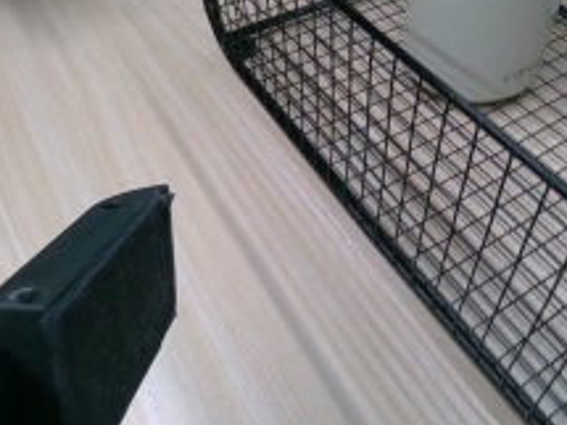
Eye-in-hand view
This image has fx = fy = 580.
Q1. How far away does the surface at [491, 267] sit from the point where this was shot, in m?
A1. 0.240 m or so.

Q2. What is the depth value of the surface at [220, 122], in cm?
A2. 31.5 cm or so.

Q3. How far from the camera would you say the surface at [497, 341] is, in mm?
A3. Roughly 221 mm from the viewpoint.

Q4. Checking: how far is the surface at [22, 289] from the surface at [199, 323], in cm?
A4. Straight line: 17.4 cm.

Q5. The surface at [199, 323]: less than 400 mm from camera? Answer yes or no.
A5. yes

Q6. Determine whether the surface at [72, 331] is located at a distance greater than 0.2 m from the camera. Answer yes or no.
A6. no

